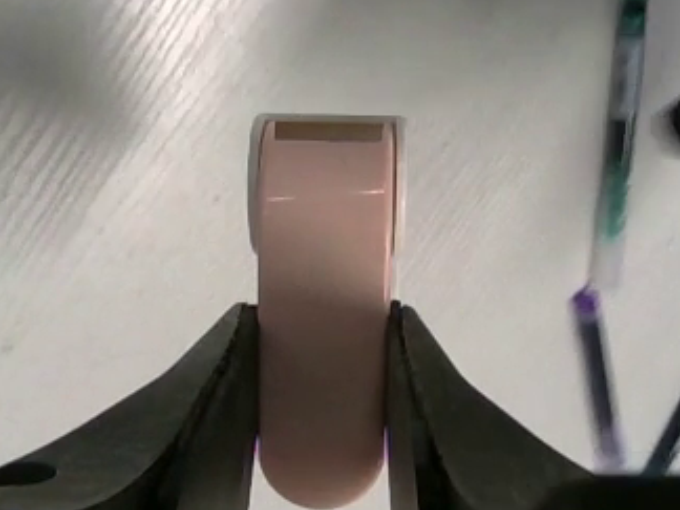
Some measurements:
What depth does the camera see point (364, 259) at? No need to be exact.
14 centimeters
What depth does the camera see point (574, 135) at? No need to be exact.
33 centimeters
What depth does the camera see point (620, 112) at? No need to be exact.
33 centimeters
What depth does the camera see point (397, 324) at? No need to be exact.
13 centimeters
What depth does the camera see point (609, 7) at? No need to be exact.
31 centimeters
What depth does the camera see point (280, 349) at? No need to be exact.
14 centimeters
